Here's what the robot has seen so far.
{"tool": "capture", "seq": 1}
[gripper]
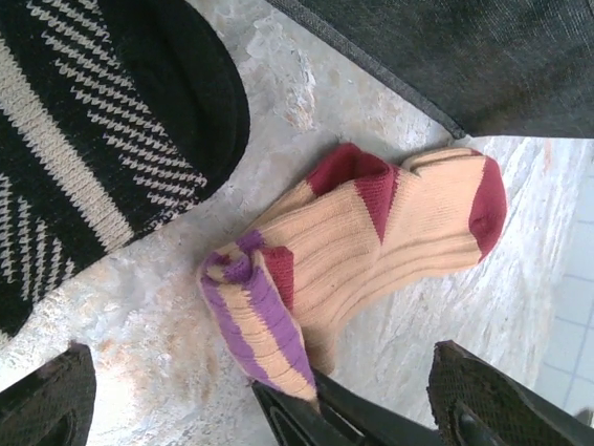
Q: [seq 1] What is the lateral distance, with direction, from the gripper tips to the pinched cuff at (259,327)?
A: 1 millimetre left
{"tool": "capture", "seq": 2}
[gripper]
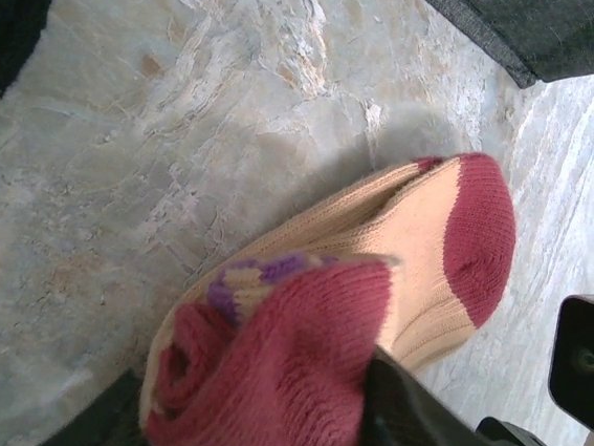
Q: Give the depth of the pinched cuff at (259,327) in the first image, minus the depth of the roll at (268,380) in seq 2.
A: 71 millimetres
